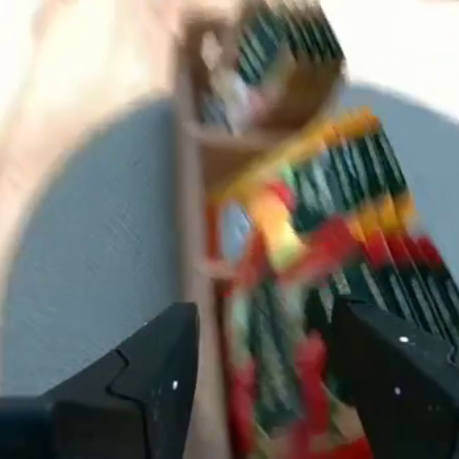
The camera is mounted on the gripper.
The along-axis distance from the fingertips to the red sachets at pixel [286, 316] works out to 2.2 cm.
